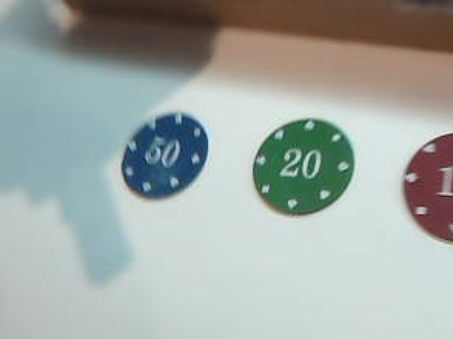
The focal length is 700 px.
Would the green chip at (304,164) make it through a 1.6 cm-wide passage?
no
